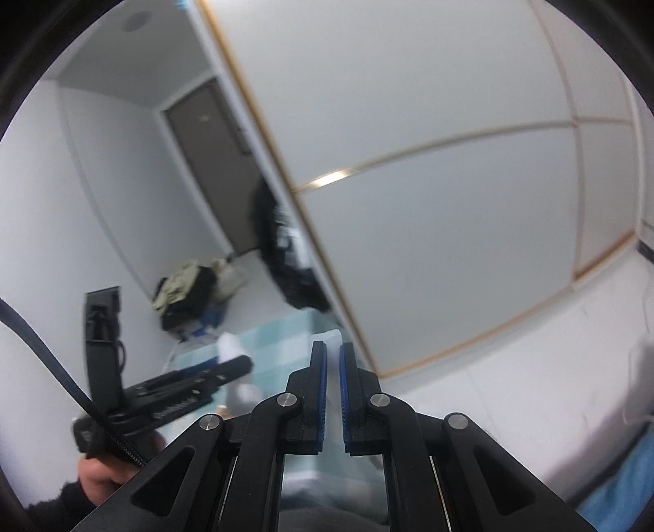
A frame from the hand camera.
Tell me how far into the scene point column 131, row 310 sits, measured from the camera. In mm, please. 1175
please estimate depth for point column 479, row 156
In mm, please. 392
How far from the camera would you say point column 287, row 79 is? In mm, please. 310
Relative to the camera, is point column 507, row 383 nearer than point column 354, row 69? No.
